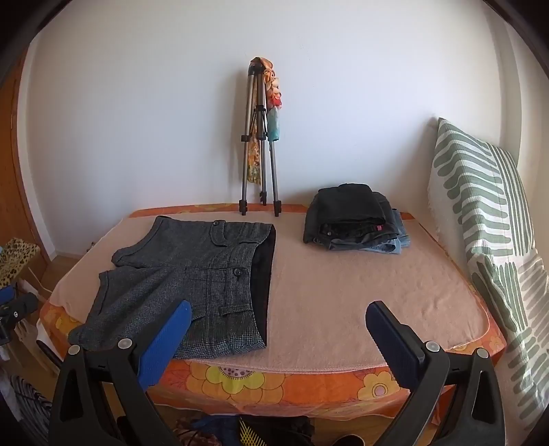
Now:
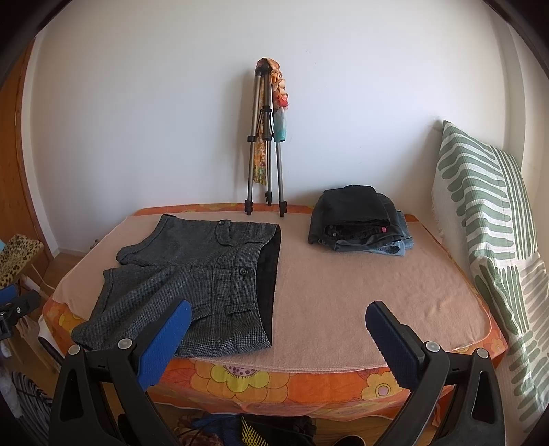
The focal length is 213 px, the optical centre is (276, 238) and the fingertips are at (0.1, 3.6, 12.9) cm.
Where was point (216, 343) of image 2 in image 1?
[211, 344]
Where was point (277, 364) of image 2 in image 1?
[272, 365]
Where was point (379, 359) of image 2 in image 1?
[376, 358]
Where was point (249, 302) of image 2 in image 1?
[243, 303]
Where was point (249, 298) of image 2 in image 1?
[244, 299]
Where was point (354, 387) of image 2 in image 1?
[350, 387]
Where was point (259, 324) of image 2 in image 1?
[254, 324]
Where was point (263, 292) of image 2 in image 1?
[257, 292]
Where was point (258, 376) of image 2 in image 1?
[253, 377]
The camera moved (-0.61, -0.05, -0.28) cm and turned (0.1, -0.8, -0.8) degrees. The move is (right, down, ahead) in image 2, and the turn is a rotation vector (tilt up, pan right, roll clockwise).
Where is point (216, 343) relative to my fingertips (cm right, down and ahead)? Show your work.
In image 1: (211, 344)
Lens distortion: too large to triangulate
Estimated depth ≈ 26.3 cm
Right of the camera ≈ -8.5 cm
Down from the camera ≈ 14.7 cm
From the fingertips = (right, down, depth) - fingertips = (-8.5, 14.7, 26.3) - (0.1, 3.6, 12.9) = (-8.6, 11.1, 13.4) cm
Between the fingers? no
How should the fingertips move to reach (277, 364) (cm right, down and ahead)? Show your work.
In image 1: (272, 365)
Lens distortion: too large to triangulate
Estimated depth ≈ 26.9 cm
Right of the camera ≈ 0.1 cm
Down from the camera ≈ 18.3 cm
From the fingertips = (right, down, depth) - fingertips = (0.1, 18.3, 26.9) - (0.1, 3.6, 12.9) = (0.0, 14.7, 14.0) cm
Between the fingers? no
